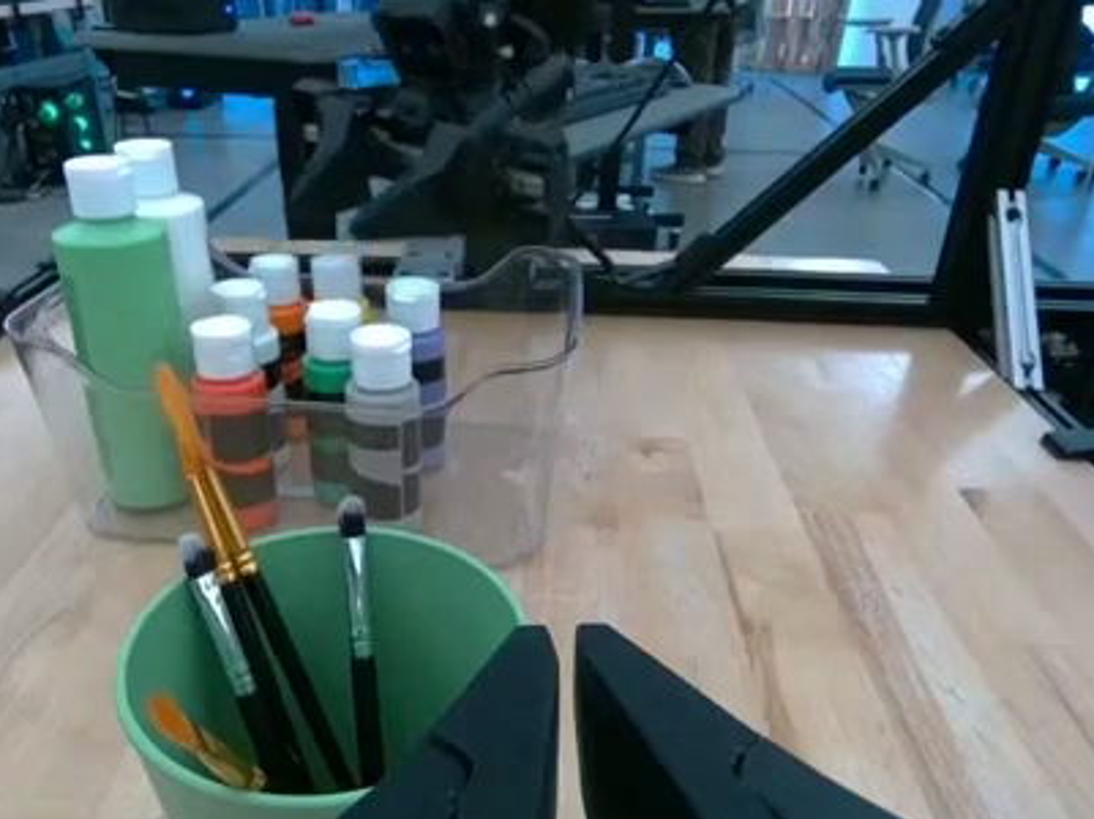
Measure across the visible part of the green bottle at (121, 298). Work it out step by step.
Physical size ≈ 16.2 cm
Edges: (91, 156), (166, 506)
Size in the image = sqrt((166 - 91)^2 + (506 - 156)^2) = 358 px
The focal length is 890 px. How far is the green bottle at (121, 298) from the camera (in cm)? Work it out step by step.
Distance from the camera = focal length * physical size / size in the image = 890 * 16.2 / 358 = 40.3 cm
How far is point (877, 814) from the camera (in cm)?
6.2
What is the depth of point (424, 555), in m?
0.219
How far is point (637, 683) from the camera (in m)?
0.086
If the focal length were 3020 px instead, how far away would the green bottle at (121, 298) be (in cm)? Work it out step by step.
Distance from the camera = focal length * physical size / size in the image = 3020 * 16.2 / 358 = 136.7 cm
